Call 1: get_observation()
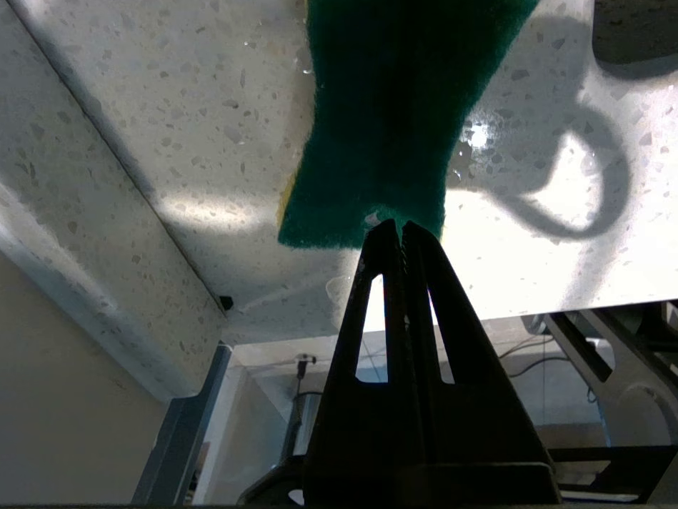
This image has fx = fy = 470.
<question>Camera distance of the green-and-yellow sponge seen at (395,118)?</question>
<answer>Roughly 12.7 centimetres.</answer>
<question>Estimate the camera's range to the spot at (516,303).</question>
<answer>Roughly 19.8 centimetres.</answer>
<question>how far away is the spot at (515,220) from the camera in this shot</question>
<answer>Roughly 16.8 centimetres.</answer>
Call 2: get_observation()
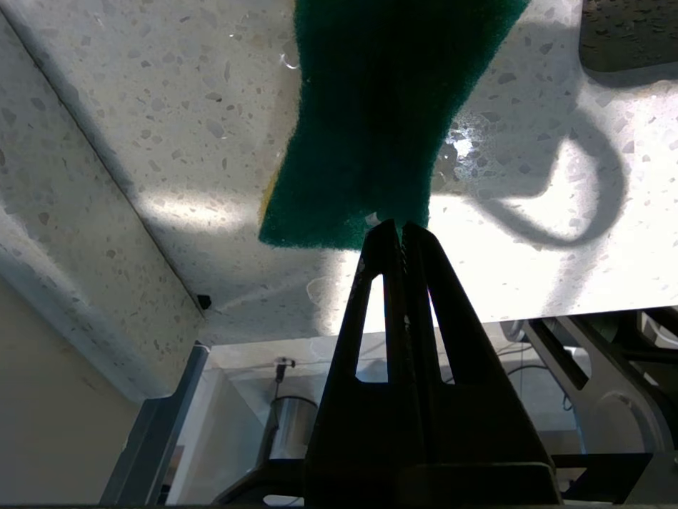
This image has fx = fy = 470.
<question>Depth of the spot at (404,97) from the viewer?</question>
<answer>Roughly 11.9 centimetres.</answer>
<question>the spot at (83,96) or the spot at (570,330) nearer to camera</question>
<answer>The spot at (83,96).</answer>
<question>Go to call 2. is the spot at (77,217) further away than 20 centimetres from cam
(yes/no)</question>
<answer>No.</answer>
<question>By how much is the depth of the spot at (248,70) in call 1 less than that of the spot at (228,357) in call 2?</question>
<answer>152.0 centimetres.</answer>
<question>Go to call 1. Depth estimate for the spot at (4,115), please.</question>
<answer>Roughly 13.0 centimetres.</answer>
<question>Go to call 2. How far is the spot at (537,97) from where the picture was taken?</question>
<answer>Roughly 13.5 centimetres.</answer>
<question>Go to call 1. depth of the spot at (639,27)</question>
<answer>Roughly 14.8 centimetres.</answer>
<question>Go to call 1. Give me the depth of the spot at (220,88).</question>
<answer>Roughly 14.7 centimetres.</answer>
